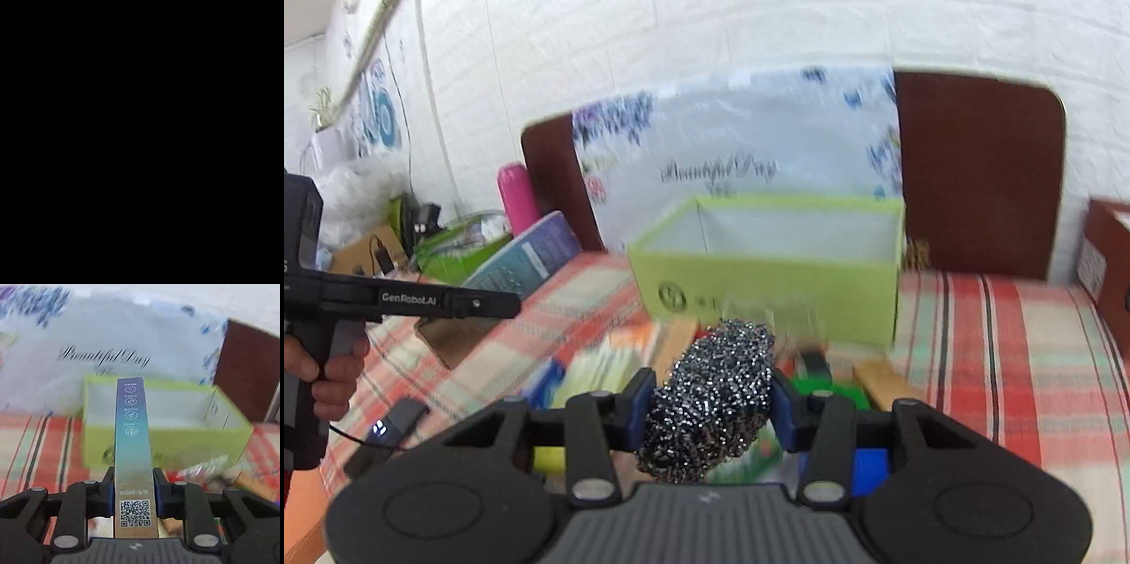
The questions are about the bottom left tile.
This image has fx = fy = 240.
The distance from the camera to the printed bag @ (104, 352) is 42.2cm.
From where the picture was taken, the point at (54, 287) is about 34.2cm away.
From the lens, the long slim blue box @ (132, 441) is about 13.8cm away.
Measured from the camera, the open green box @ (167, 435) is 33.7cm away.
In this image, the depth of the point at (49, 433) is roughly 40.8cm.
